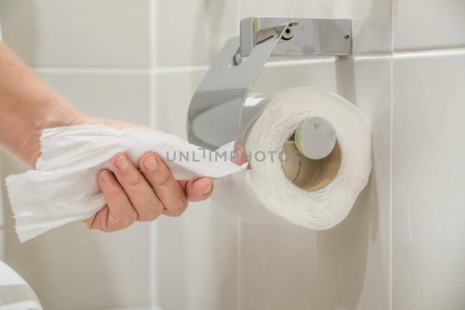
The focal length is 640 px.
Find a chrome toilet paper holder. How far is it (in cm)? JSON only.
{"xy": [247, 64], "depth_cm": 45.3}
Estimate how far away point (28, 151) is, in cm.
50.1
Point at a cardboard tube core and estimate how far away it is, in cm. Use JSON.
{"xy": [311, 168], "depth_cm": 48.9}
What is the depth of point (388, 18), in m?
0.456
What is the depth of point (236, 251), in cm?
65.6
